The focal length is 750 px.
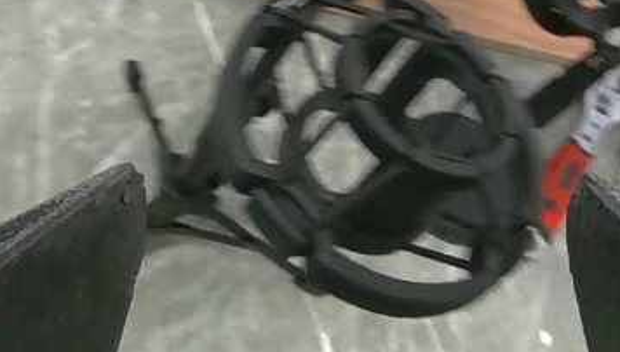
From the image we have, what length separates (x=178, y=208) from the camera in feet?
1.494

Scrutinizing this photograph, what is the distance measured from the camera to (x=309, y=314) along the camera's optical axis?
50.2 cm

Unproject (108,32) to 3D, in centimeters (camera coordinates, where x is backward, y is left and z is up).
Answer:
(-52.8, 13.7, 10.0)

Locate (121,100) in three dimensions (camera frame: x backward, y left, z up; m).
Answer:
(-0.511, 0.123, 0.052)

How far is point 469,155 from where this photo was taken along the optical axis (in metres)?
0.183

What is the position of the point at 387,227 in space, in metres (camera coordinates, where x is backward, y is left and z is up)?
(-0.185, -0.019, -0.012)

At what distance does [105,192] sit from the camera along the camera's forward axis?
0.132 meters

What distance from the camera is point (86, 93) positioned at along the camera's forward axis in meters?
0.504

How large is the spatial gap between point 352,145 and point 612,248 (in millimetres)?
454

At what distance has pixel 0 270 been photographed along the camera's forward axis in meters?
0.099

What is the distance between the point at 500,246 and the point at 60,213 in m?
0.115

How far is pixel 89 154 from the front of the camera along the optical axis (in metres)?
0.488

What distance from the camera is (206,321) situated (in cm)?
47.4

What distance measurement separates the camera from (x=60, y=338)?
0.385ft
